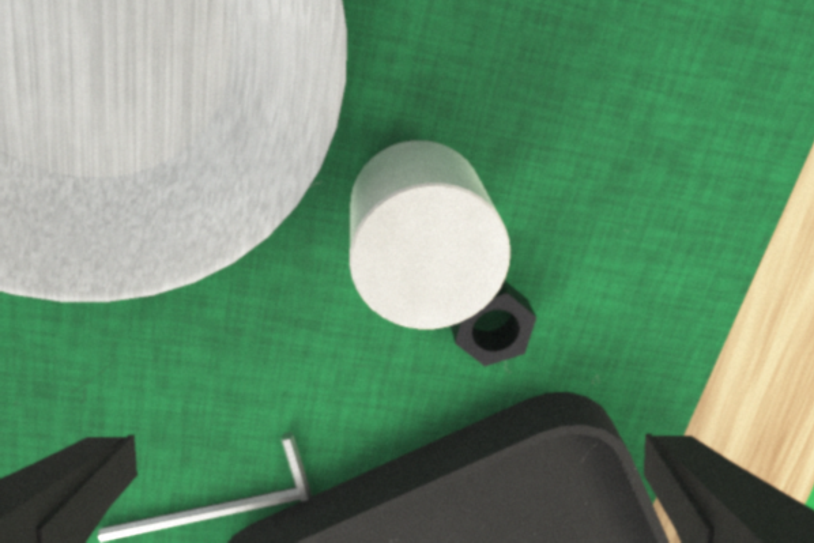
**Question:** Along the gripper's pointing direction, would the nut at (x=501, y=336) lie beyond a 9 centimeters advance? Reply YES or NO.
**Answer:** YES

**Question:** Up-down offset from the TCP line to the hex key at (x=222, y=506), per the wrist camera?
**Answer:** Down: 8.7 centimeters

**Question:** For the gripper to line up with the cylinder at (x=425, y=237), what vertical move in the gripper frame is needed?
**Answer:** Up: 3.0 centimeters

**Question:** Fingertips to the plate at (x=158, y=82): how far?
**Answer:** 13.3 centimeters

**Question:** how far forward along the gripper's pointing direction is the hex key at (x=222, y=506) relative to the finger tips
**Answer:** 12.3 centimeters

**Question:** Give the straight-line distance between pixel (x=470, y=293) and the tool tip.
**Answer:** 7.2 centimeters

